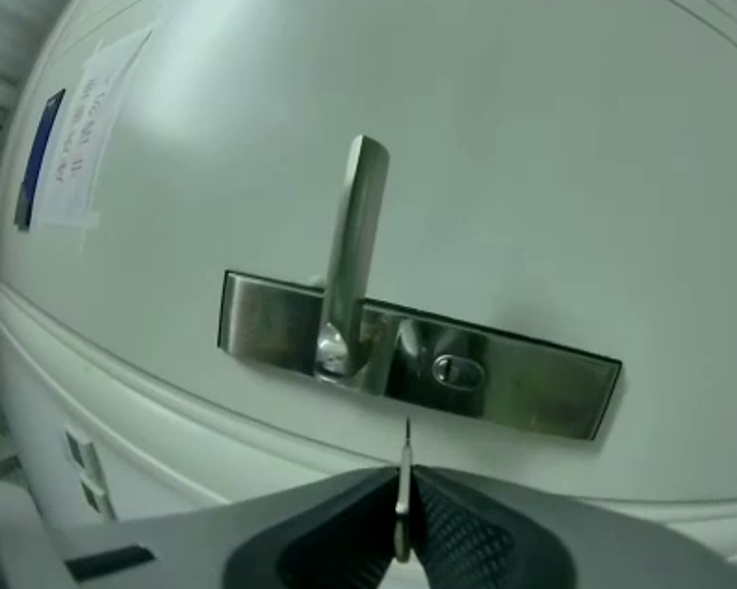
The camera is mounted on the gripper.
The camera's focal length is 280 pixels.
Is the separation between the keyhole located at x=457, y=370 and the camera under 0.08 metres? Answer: No.
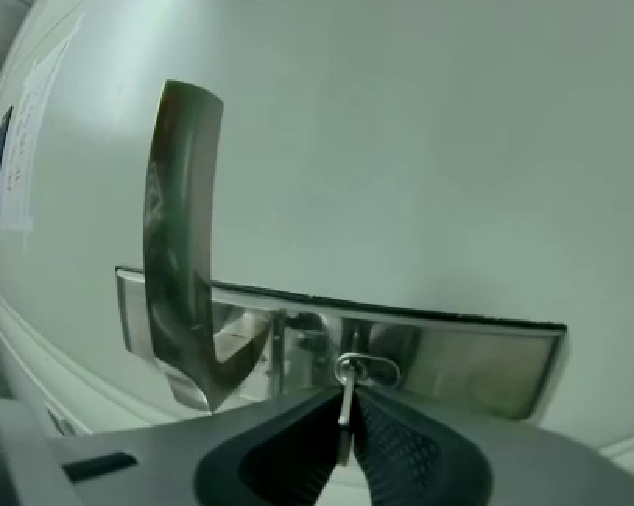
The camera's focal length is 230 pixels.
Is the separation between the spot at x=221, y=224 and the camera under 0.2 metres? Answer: Yes.
